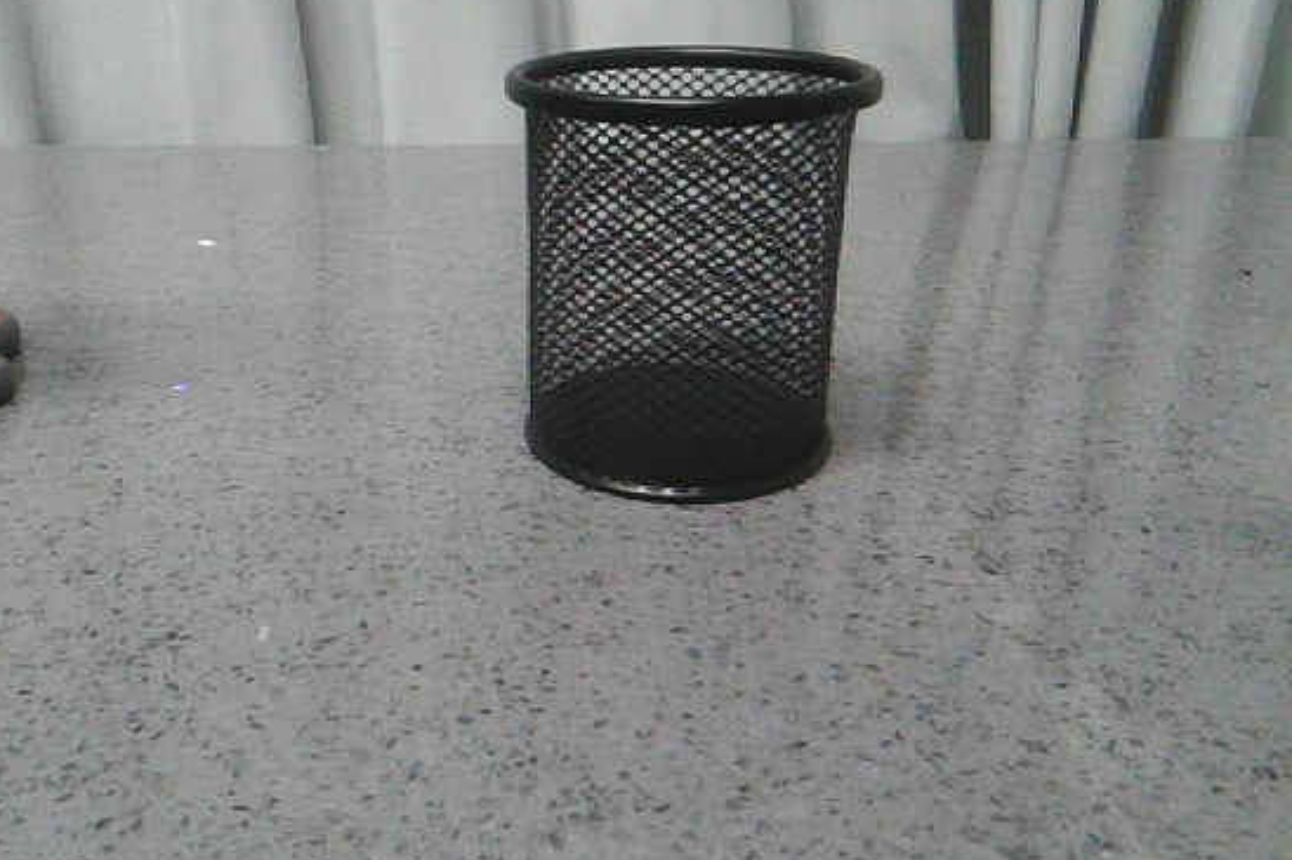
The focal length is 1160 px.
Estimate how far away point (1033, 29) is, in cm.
66.2
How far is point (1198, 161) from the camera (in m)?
0.683
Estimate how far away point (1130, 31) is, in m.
0.674
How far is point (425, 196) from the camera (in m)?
0.684
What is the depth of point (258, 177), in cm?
68.0
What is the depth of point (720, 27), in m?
0.639
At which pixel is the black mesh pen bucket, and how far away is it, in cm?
(687, 288), 26.0 cm
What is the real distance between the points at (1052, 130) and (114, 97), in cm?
56.0
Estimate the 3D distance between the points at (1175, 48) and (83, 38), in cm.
66.2
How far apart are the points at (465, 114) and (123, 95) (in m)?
0.211
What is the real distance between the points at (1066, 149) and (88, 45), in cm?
58.9
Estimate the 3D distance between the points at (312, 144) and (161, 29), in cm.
11.6
